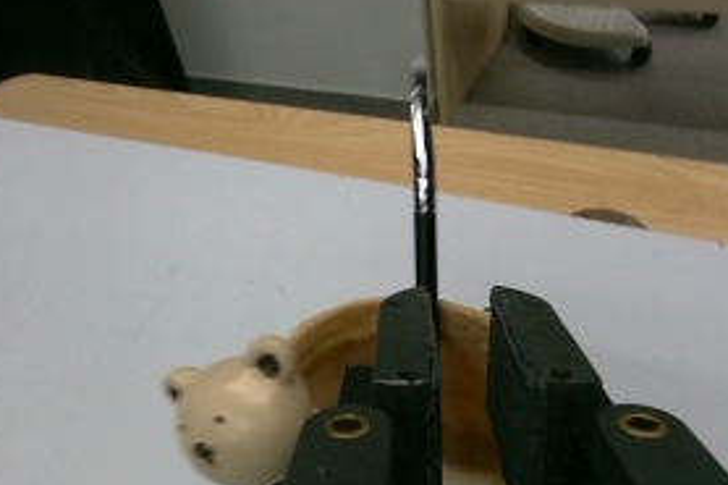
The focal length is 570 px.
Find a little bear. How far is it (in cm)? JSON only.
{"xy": [242, 399], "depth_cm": 10.6}
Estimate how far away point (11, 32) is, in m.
1.126
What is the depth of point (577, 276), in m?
0.257
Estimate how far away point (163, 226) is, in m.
0.313
